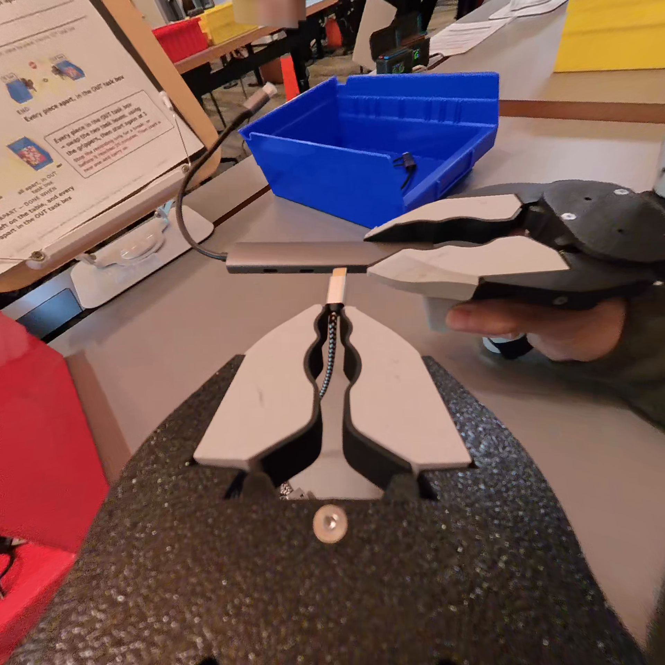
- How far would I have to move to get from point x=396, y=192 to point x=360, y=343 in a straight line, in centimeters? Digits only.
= 25.3
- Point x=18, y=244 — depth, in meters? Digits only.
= 0.288
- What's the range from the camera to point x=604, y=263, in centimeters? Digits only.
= 12.9
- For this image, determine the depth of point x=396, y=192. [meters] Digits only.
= 0.294
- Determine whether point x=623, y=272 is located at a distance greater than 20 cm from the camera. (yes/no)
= no
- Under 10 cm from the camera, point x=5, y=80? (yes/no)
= no
